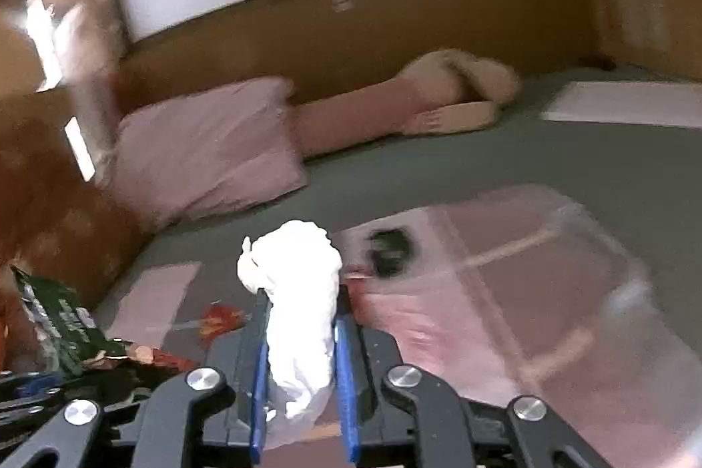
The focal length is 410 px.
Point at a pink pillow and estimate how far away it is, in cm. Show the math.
Position in the image: (212, 152)
Edge pixels: (110, 176), (290, 134)
Span in pixels = √((290 - 110)² + (176 - 134)²) = 185 px
Real span ≈ 48.8 cm
Depth = focal length · real span / span in pixels = 410 · 48.8 / 185 = 108.2 cm
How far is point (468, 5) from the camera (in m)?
1.30
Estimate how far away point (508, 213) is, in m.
0.57
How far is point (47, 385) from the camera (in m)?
0.18
